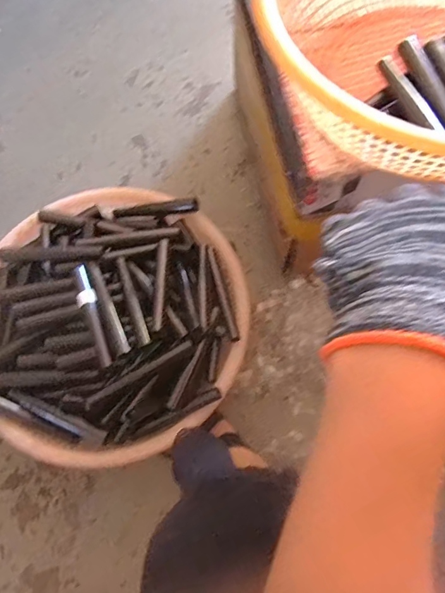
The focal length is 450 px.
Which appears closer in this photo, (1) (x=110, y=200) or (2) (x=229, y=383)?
(2) (x=229, y=383)

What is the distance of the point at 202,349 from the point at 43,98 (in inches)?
26.12

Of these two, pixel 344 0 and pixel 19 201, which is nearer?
pixel 344 0

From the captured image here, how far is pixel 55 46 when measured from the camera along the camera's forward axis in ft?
3.217

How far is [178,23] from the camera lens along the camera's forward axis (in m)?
0.995

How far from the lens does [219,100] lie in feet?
2.985

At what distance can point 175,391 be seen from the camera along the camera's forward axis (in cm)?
57.4

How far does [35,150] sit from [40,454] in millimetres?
593

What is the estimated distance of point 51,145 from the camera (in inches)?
35.09

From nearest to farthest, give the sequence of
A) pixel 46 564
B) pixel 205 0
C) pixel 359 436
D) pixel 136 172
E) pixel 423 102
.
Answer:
pixel 359 436, pixel 423 102, pixel 46 564, pixel 136 172, pixel 205 0

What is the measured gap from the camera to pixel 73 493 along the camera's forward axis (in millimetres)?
673

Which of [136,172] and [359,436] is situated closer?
[359,436]

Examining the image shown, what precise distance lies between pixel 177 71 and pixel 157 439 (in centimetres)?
76.2

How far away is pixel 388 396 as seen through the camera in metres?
0.172

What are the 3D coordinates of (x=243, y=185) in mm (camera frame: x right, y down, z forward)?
(40, -211, 850)

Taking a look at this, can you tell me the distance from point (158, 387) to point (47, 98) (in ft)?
2.217

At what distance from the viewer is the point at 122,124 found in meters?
0.897

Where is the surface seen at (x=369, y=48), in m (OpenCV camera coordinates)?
(0.184, -0.310, 0.560)

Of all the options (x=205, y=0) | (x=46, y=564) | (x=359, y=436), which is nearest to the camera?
(x=359, y=436)

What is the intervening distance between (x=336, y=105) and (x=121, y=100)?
0.657 metres

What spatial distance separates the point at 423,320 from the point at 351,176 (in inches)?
14.73

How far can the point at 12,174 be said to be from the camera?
0.875m

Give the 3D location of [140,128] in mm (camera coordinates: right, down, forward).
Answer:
(-165, -335, 893)
